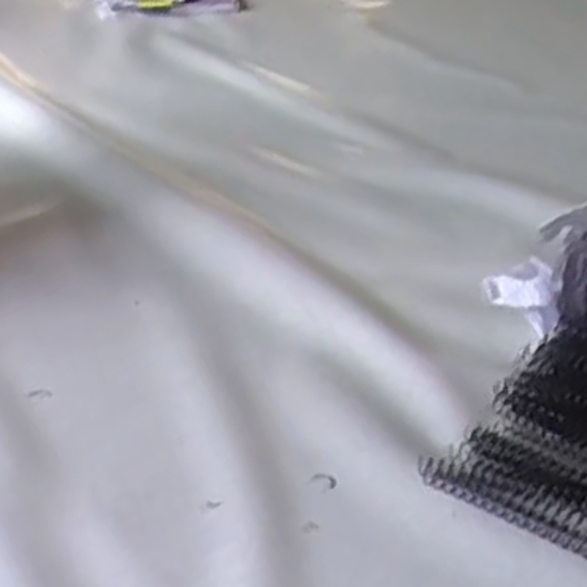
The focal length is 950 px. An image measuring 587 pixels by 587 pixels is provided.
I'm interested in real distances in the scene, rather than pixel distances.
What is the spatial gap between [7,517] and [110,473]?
60mm

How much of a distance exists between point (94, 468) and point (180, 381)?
85mm

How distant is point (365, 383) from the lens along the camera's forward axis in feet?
2.001

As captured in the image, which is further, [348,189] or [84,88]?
[84,88]

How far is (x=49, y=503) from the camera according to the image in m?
0.529

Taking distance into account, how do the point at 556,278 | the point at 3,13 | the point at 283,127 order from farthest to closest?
the point at 3,13 > the point at 283,127 > the point at 556,278

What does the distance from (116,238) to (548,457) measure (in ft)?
1.203

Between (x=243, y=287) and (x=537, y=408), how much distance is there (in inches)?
9.22

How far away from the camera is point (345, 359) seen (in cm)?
62.8

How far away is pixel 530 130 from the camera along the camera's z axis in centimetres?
93.5

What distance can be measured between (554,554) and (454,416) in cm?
11.5

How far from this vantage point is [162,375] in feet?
2.027

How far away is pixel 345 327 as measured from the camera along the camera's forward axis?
65.1 centimetres

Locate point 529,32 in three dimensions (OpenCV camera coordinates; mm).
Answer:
(259, -286, 1057)

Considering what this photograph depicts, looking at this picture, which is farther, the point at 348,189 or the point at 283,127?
the point at 283,127

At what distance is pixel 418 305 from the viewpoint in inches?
27.51

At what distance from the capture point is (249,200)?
82.2 cm

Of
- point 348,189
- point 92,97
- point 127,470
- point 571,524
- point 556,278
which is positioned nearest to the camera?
point 571,524

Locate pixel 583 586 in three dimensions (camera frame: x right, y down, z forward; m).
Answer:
(0.149, 0.151, 0.472)

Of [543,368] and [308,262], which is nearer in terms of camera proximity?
[543,368]

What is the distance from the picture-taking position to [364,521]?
0.511m

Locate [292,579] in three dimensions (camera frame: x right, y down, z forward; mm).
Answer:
(-1, 149, 488)

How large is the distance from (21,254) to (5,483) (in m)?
0.234
